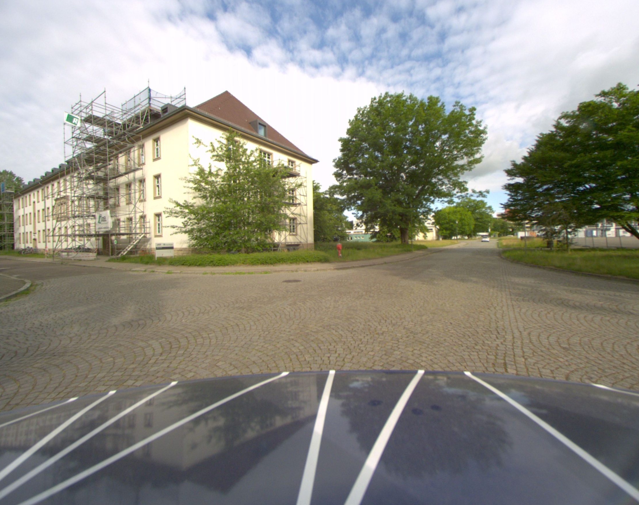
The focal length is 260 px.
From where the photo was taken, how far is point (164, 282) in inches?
466

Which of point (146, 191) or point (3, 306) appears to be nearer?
point (3, 306)

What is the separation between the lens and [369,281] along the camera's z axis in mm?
10393

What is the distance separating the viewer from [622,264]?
11228 millimetres

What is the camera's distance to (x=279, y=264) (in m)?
16.2

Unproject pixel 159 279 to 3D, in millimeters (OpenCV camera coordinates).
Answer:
(-7439, 1238, 12801)

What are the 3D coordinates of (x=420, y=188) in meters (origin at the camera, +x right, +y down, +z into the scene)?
(11.85, -7.38, 29.58)

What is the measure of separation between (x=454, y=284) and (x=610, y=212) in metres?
17.9

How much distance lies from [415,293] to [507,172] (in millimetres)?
20973

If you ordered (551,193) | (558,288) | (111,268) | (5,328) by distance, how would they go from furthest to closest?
1. (551,193)
2. (111,268)
3. (558,288)
4. (5,328)

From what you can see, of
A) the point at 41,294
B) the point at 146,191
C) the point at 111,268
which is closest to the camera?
the point at 41,294

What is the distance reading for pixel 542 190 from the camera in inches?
832

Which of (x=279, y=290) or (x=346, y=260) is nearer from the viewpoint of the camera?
(x=279, y=290)

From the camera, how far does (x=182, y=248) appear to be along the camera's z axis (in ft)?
73.4

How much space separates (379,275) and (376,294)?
14.8 feet

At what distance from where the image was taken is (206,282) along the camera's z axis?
11459 millimetres

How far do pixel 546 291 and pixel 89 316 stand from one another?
12.3 meters

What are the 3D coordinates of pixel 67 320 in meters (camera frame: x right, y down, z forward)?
(-5.63, 1.50, 6.30)

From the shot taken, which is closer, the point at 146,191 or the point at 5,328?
the point at 5,328

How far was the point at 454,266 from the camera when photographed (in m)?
14.6

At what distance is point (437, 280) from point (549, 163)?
53.2 feet

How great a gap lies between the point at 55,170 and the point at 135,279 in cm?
5031

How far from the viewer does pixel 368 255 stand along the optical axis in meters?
20.8
